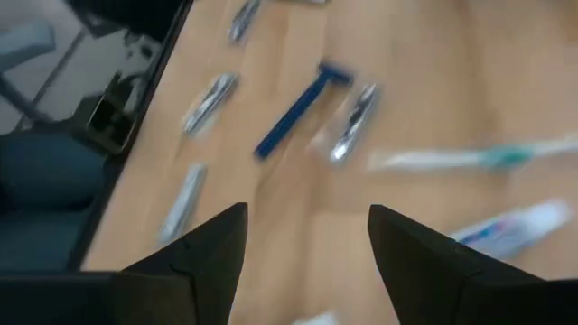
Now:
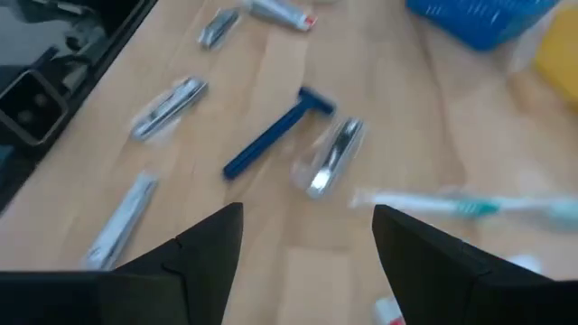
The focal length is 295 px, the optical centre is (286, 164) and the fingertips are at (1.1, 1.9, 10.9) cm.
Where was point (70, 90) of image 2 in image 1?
[134, 106]
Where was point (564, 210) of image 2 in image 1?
out of view
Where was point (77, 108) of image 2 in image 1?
[142, 118]
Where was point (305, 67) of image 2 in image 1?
[325, 40]
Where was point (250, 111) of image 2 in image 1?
[277, 92]
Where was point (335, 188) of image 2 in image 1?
[355, 154]
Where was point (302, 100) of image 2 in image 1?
[319, 76]
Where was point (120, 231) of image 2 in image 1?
[182, 210]
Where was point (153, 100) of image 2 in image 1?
[195, 99]
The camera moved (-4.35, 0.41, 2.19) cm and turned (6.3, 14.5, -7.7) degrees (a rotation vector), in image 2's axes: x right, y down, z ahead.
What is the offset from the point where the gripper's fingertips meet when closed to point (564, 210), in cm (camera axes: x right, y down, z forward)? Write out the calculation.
In image 1: out of view, so can't triangulate
Estimated depth ~ 20.9 cm
Right of the camera ~ 19.9 cm
Down from the camera ~ 3.3 cm
From the fingertips = (right, down, depth) - fingertips = (19.9, 3.3, 20.9) - (1.1, 1.9, 10.9) = (18.8, 1.4, 10.0) cm
Would closing now pinch that exact spot? no
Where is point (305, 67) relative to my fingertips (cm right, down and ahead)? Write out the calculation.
In image 1: (325, 40)
Lens distortion: small
Corrected for the turn = (325, 40) rotated by (-6.3, -14.5, 7.7) degrees = (264, 79)
Disparity in x = 264 - 305 = -41 px
Pixels from centre = 264 - 286 = -22 px
Depth = (focal length * move right - pixels from centre * move ahead) / disparity = (295 * (-4.35) - (-22) * 2.19) / (-41) = (-1283.25 - (-48.18)) / (-41) = -1235.07 / (-41) = 30.1 cm
Right of the camera = (x - centre x) * depth / focal length = (305 - 286) * 30.1 / 295 = 1.9 cm
Down from the camera = (y - centre y) * depth / focal length = (67 - 164) * 30.1 / 295 = -9.9 cm
From the fingertips = (right, down, depth) - fingertips = (1.9, -9.9, 30.1) - (1.1, 1.9, 10.9) = (0.8, -11.8, 19.2) cm
Would closing now pinch that exact spot? no
